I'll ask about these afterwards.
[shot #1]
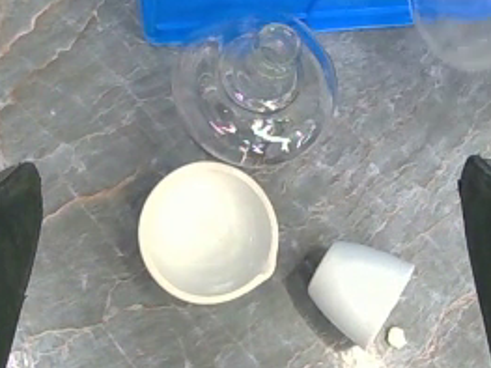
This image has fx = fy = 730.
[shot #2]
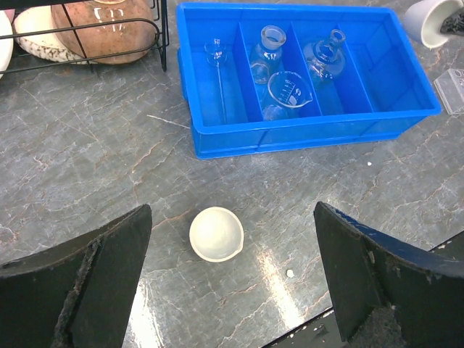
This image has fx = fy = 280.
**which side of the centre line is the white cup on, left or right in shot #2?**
right

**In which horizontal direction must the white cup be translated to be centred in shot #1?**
left

